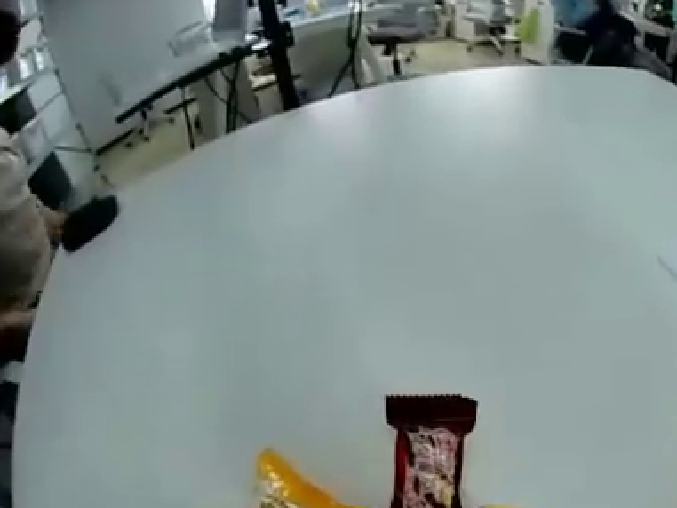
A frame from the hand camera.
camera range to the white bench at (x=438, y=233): 0.264 m.
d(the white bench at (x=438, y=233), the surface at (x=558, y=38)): 2.165 m.
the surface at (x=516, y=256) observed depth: 0.232 m.
